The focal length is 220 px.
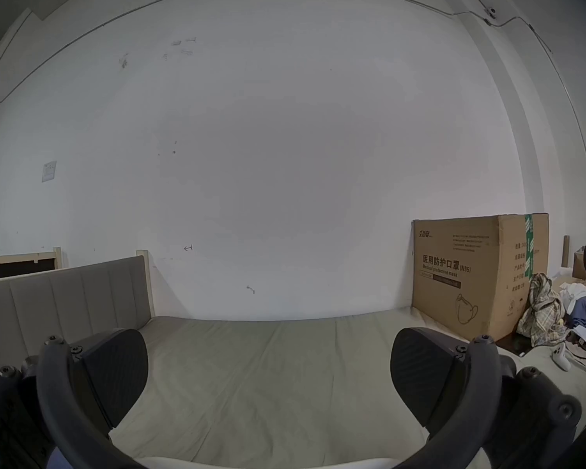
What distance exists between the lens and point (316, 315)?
114.2 centimetres

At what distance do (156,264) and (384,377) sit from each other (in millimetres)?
1203

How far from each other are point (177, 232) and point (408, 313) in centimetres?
132.1

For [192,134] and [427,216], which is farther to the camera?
[427,216]

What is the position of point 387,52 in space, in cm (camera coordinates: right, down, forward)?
(71.6, -125.7, 112.3)

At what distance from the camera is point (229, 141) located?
3.570 feet

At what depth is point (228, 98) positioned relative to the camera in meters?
1.078

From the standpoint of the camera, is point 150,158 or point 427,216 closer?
point 150,158

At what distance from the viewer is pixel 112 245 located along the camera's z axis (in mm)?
1053

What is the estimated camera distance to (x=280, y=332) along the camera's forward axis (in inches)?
37.83

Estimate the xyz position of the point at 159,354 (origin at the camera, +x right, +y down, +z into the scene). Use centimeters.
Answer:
(-49.8, 47.8, 66.9)

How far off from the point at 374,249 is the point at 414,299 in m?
0.407

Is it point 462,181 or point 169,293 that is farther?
point 462,181

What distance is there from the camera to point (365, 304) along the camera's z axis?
45.64 inches

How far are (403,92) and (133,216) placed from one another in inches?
73.26

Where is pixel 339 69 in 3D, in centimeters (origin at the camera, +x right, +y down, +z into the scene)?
(31.8, -101.7, 111.1)

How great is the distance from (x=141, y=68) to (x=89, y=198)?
39.96 inches

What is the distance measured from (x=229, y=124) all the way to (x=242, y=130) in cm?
8.4

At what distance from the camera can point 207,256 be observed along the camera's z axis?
3.608 feet

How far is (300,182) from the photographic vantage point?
1.119 metres

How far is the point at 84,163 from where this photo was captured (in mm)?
1016
